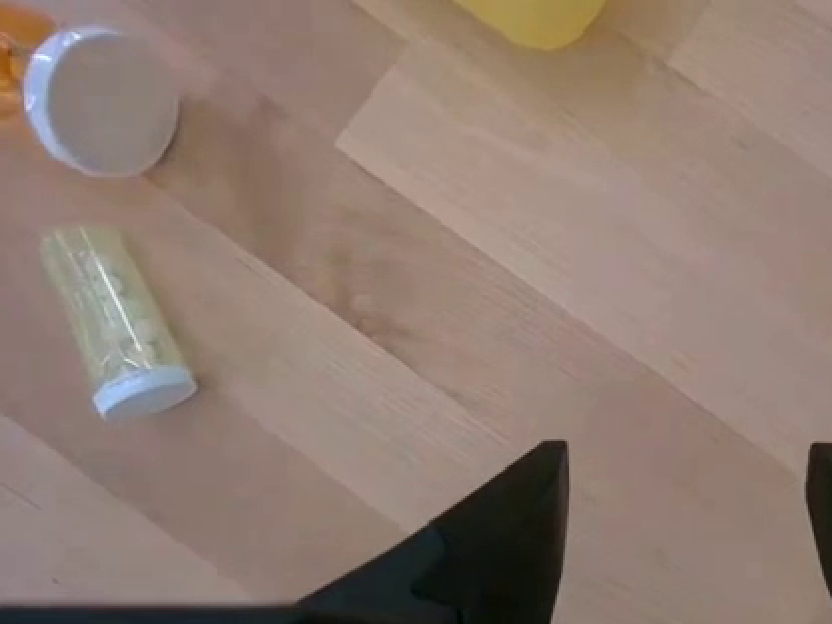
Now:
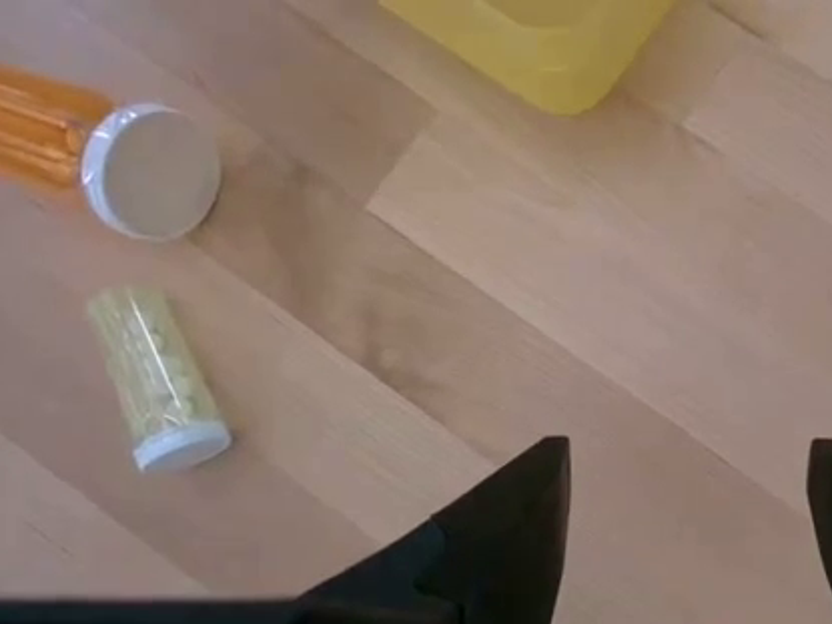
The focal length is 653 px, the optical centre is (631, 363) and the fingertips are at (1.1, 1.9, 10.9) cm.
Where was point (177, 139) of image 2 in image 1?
[128, 66]
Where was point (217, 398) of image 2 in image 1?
[181, 342]
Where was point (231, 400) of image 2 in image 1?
[196, 344]
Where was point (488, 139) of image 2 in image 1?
[462, 74]
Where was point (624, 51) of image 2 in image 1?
out of view
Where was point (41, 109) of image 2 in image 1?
out of view
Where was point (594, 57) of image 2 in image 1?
out of view
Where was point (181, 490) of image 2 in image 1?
[146, 437]
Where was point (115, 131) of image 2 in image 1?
[57, 54]
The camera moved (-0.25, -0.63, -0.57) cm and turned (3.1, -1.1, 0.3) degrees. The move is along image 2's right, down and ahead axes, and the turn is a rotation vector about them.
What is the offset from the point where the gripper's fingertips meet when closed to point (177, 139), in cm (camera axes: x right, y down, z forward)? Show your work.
Match in image 1: (128, 66)
Lens distortion: small
With the camera's turn undone = (128, 66) rotated by (-3.1, 1.1, -0.3) degrees = (157, 114)
Parallax in y = 114 - 139 = -25 px
Pixels from centre = 114 - 363 = -249 px
Depth = (focal length · move down - pixels from centre · move ahead) / parallax = (653 · (-0.63) - (-249) · (-0.57)) / (-25) = (-411.39 - 141.93) / (-25) = -553.32 / (-25) = 22.1 cm
Right of the camera ≈ -15.6 cm
Down from the camera ≈ -7.7 cm
Offset = (right, down, depth) - fingertips = (-15.6, -7.7, 22.1) - (1.1, 1.9, 10.9) = (-16.7, -9.6, 11.2) cm
Would closing now pinch that exact spot? no
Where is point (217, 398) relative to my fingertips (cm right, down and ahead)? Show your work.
Match in image 1: (181, 342)
Lens distortion: small
With the camera's turn undone = (181, 342) rotated by (-3.1, 1.1, -0.3) degrees = (199, 380)
Parallax in x = 199 - 217 = -18 px
Pixels from centre = 199 - 631 = -432 px
Depth = (focal length · move right - pixels from centre · move ahead) / parallax = (653 · (-0.25) - (-432) · (-0.57)) / (-18) = (-163.25 - 246.24) / (-18) = -409.49 / (-18) = 22.7 cm
Right of the camera = (x - centre x) · depth / focal length = (217 - 631) · 22.7 / 653 = -14.4 cm
Down from the camera = (y - centre y) · depth / focal length = (398 - 363) · 22.7 / 653 = 1.2 cm
Offset = (right, down, depth) - fingertips = (-14.4, 1.2, 22.7) - (1.1, 1.9, 10.9) = (-15.5, -0.7, 11.8) cm
Would closing now pinch that exact spot? no
